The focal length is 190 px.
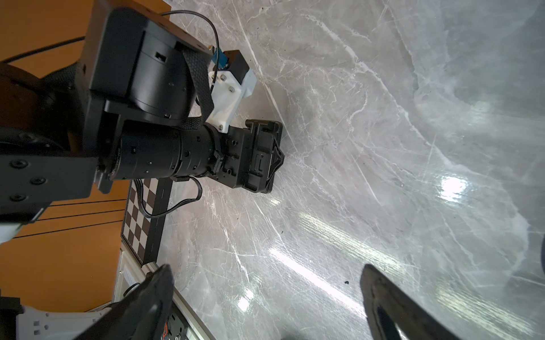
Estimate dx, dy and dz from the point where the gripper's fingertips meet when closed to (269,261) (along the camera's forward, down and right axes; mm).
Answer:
(225, 99, 4)

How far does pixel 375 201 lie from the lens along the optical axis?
0.24m

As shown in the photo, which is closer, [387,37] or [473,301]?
[473,301]

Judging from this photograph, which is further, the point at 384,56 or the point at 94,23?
the point at 384,56

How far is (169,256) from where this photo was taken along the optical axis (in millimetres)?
496

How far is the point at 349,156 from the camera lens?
0.26 metres

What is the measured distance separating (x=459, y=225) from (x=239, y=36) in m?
0.44

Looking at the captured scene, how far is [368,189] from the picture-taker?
0.24 meters

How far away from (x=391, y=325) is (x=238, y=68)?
246mm

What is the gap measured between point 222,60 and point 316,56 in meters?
0.15

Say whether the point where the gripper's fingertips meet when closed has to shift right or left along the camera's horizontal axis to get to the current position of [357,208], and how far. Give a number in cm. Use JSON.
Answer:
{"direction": "right", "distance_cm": 11.7}

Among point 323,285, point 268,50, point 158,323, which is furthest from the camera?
point 268,50

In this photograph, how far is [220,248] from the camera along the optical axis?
387 mm

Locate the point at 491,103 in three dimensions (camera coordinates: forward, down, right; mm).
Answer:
(185, -56, 218)

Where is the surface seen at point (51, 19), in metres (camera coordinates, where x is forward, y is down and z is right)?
(0.428, -0.306, -0.483)

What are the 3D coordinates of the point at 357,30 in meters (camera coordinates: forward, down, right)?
(0.258, -0.171, 0.124)

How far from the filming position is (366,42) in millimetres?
251

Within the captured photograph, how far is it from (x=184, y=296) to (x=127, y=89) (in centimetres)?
47.7

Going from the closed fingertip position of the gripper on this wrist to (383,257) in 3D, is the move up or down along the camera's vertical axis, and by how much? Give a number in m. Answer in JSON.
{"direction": "down", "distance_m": 0.052}

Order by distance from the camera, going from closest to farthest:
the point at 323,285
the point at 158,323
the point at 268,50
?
1. the point at 158,323
2. the point at 323,285
3. the point at 268,50

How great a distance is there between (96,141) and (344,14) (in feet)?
1.06

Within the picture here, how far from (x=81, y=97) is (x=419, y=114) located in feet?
1.02

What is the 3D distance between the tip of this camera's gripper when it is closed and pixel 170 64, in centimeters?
13.6

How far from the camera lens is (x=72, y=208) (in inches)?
21.26

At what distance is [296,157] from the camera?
0.988 ft

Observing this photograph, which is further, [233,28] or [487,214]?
[233,28]

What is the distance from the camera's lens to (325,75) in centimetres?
28.1
